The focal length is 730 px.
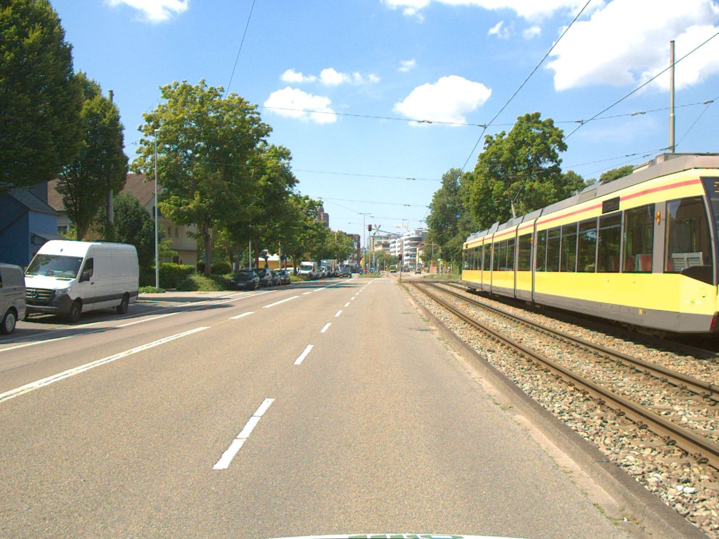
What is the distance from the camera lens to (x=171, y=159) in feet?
189

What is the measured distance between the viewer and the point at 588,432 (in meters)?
6.69

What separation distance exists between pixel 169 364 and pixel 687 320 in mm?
8708

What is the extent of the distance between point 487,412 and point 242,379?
3.67 metres

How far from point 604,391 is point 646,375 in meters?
2.66

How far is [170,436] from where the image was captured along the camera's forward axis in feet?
21.7

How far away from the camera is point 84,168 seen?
3700cm

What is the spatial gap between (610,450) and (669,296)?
7692 millimetres

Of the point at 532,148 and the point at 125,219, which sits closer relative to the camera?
the point at 125,219

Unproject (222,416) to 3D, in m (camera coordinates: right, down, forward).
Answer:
(-1.41, 1.44, 7.49)

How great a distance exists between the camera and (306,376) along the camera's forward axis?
10397mm

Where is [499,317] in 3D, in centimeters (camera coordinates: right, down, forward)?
(456, 149, 2368)

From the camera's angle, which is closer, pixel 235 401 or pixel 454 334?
pixel 235 401

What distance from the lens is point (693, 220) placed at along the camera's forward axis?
702 inches

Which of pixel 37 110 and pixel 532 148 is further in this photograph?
pixel 532 148

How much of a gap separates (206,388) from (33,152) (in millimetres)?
21460

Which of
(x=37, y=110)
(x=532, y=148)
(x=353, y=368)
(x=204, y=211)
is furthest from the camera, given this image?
(x=532, y=148)

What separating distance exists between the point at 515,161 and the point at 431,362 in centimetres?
6369

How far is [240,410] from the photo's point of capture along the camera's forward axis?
7.81m

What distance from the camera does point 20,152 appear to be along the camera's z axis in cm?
2691

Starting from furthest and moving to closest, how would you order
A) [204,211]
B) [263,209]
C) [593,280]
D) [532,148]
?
[532,148] → [263,209] → [204,211] → [593,280]

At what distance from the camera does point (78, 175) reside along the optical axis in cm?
3683

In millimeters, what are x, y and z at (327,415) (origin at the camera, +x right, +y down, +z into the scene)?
(-339, 1467, 7646)
